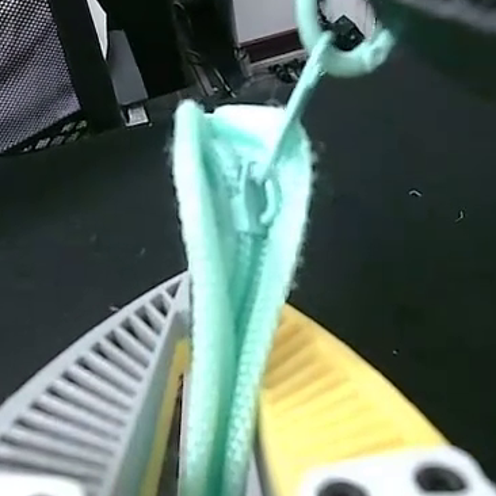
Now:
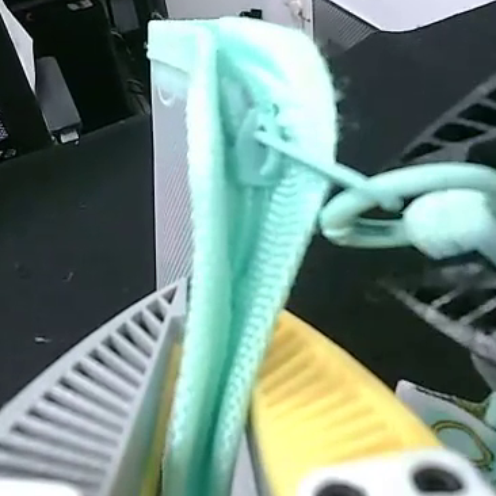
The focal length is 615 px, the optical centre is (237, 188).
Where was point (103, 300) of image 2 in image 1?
hidden
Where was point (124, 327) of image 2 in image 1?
on the gripper
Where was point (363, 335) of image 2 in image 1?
[418, 394]
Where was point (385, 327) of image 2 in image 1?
[439, 389]
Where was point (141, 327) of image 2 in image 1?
on the gripper
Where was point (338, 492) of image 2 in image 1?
on the gripper
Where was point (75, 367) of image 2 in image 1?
on the gripper
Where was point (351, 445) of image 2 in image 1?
on the gripper
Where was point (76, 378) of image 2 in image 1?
on the gripper
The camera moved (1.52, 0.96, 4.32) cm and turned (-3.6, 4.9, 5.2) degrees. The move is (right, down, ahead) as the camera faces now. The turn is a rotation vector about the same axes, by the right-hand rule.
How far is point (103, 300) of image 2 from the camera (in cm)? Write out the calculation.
Same point in image 1: hidden, so can't triangulate
Depth ≈ 33.6 cm
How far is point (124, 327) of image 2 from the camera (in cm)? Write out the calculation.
Same point in image 1: it moves with the camera, so can't triangulate
Depth ≈ 10.7 cm
